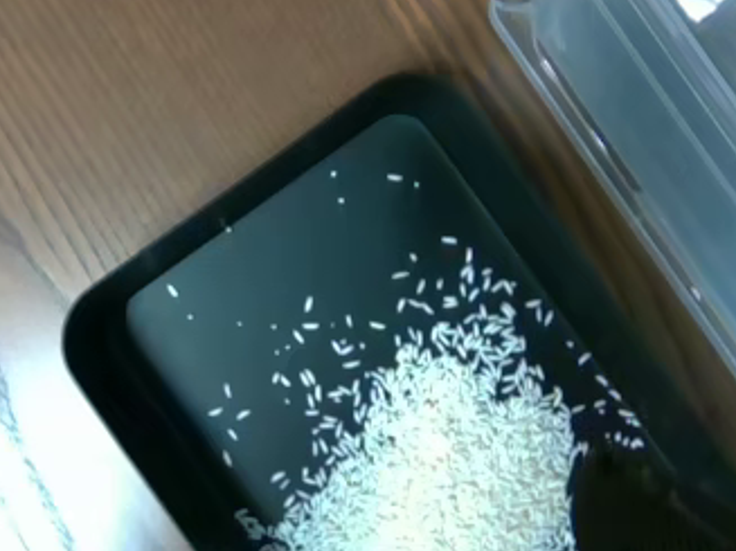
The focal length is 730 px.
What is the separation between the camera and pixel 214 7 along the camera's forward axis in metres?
0.308

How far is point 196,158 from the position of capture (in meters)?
0.310

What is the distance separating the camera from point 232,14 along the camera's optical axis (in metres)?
0.309

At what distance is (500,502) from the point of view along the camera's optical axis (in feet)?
1.092

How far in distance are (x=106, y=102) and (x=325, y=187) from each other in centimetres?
10.3

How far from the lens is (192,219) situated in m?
0.310

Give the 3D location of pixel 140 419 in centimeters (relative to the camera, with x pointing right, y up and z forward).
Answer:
(-10.0, -6.3, 31.2)

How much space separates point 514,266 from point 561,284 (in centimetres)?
2.1

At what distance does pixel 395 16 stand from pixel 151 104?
0.113m

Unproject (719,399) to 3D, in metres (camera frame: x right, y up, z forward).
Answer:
(0.145, -0.051, 0.340)

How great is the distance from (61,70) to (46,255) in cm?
8.3

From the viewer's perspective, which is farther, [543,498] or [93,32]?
[543,498]

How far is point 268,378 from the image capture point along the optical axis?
31.9 centimetres

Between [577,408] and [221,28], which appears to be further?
[577,408]

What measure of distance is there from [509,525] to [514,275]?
0.350 ft

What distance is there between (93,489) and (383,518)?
127mm

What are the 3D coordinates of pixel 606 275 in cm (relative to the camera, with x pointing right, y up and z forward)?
(9.9, 0.1, 33.2)

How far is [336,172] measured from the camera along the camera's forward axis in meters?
0.317

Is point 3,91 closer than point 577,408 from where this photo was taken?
Yes

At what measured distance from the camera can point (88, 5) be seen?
302 millimetres

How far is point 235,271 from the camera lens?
31.4 cm
